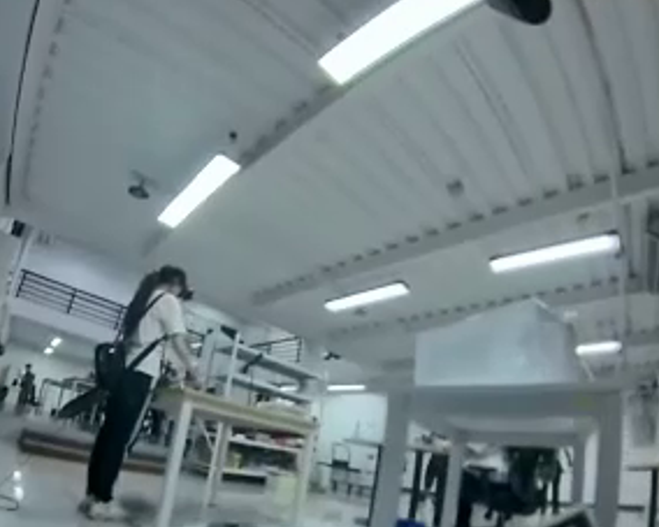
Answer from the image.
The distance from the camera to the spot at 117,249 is 4.0 metres.
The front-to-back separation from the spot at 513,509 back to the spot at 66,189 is 1.0 metres.
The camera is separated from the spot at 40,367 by 3.8 metres.
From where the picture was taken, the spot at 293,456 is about 4.4 metres away.
